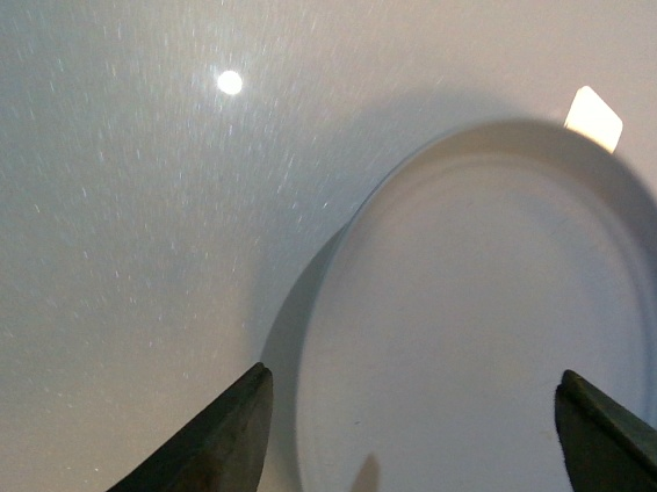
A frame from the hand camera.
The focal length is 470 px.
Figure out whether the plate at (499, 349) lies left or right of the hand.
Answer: right
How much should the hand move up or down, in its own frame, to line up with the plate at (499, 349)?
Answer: down by 46 millimetres
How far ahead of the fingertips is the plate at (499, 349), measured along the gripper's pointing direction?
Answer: 71 millimetres
